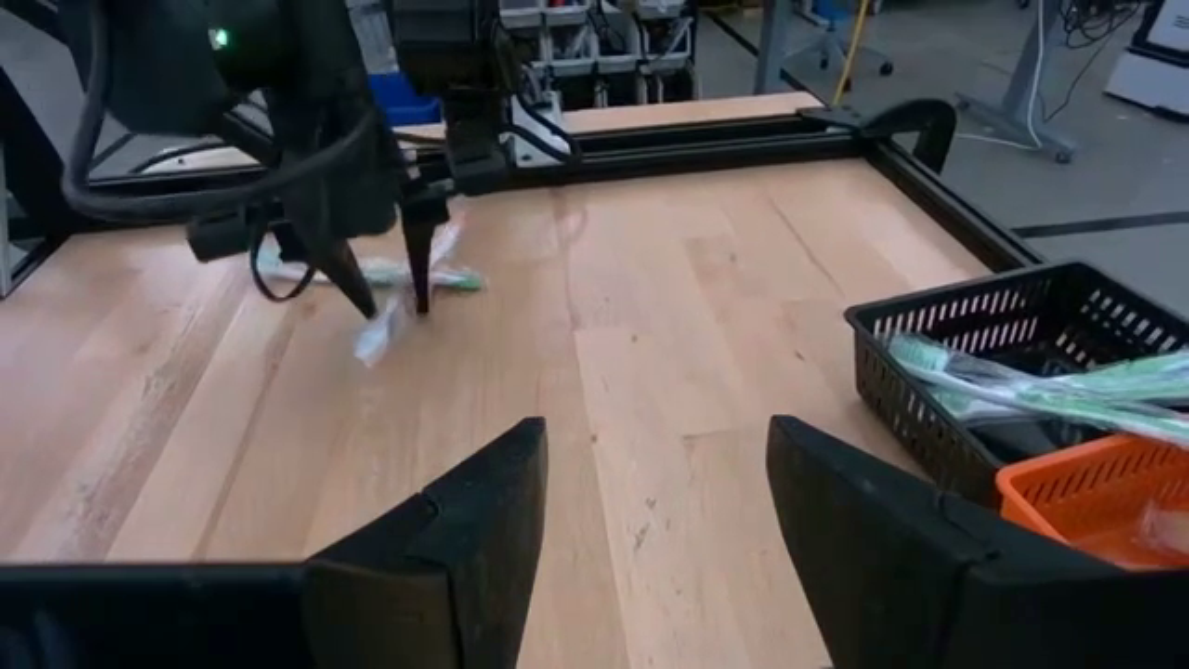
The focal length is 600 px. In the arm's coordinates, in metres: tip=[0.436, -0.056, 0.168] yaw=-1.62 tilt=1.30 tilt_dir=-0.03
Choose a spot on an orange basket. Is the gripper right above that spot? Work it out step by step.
Orange basket: at (1080, 491)
Spot straight below the gripper: below the image
Gap right in the image ~ 0.180 m
Gap up in the image ~ 0.083 m
Image right, in the arm's axes = (cos(yaw), sin(yaw)) = (cos(-1.62), sin(-1.62)) = (-0.049, -0.999)
Image up, in the arm's axes = (-sin(yaw), cos(yaw)) = (0.999, -0.049)
Move = gap right * image right + gap up * image up = 0.180 * (-0.049, -0.999) + 0.083 * (0.999, -0.049) = (0.074, -0.184) m
Goal = tip + move = (0.436, -0.056) + (0.074, -0.184) = (0.510, -0.240) m
Distance to move = sqrt(0.074**2 + (-0.184)**2) = 0.198 m
Lined up (within 0.02 m)? 0.198 >= 0.02, so no
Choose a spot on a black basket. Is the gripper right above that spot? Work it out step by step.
Black basket: at (1050, 318)
Spot straight below the gripper: below the image
Gap right in the image ~ 0.246 m
Gap up in the image ~ 0.210 m
Image right, in the arm's axes = (cos(yaw), sin(yaw)) = (cos(-1.62), sin(-1.62)) = (-0.049, -0.999)
Image up, in the arm's axes = (-sin(yaw), cos(yaw)) = (0.999, -0.049)
Move = gap right * image right + gap up * image up = 0.246 * (-0.049, -0.999) + 0.210 * (0.999, -0.049) = (0.198, -0.256) m
Goal = tip + move = (0.436, -0.056) + (0.198, -0.256) = (0.634, -0.312) m
Distance to move = sqrt(0.198**2 + (-0.256)**2) = 0.324 m
Lined up (within 0.02 m)? 0.324 >= 0.02, so no
